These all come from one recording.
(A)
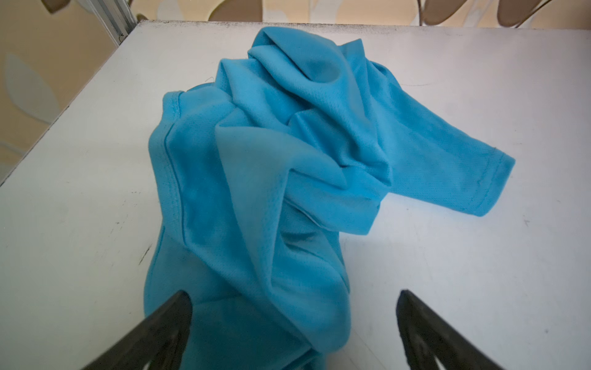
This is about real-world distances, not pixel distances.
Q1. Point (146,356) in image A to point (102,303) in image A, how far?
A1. 9.8 centimetres

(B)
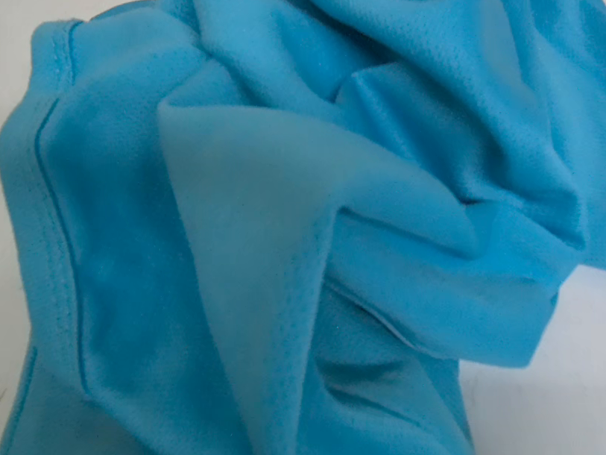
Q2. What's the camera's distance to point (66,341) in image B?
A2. 12.1 centimetres

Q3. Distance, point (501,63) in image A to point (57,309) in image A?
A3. 49.8 centimetres

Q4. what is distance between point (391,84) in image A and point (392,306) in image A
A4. 16.4 centimetres

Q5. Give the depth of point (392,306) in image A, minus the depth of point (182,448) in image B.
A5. 2.3 centimetres

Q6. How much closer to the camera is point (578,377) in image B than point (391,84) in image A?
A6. 3.8 centimetres

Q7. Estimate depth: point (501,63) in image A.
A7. 27.3 centimetres

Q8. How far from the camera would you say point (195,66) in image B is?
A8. 12.7 centimetres

